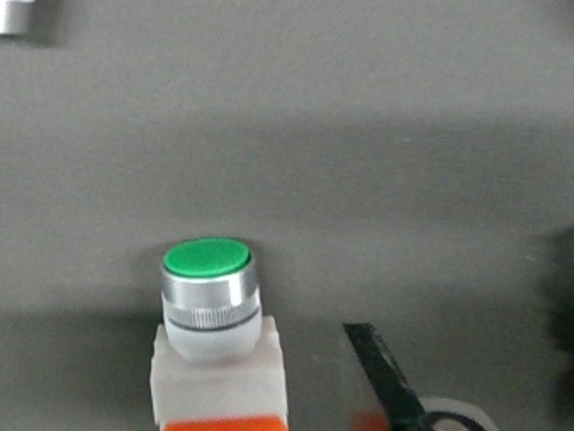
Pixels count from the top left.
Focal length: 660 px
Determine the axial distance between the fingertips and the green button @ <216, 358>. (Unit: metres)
0.013 m
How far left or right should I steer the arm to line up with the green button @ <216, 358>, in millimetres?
right: 17 mm
